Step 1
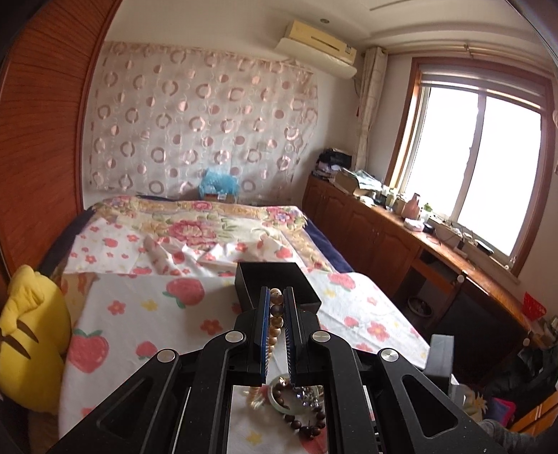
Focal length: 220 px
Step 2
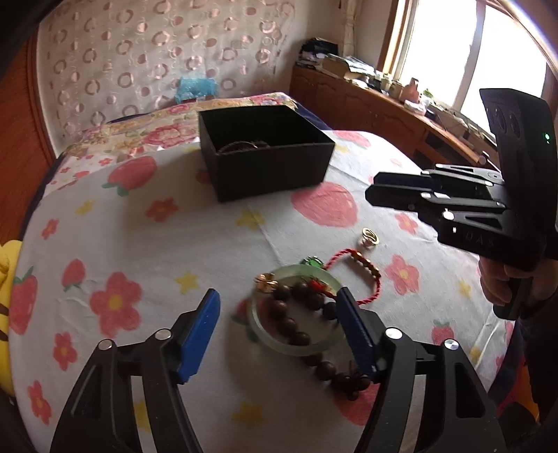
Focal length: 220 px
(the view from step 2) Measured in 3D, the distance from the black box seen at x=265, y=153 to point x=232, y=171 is 0.03 m.
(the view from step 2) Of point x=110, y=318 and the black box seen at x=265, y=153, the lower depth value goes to point x=110, y=318.
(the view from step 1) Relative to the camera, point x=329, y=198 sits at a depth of 2.12 m.
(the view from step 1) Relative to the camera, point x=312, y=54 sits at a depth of 1.67 m.
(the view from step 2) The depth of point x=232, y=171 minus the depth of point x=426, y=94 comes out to -0.83 m.
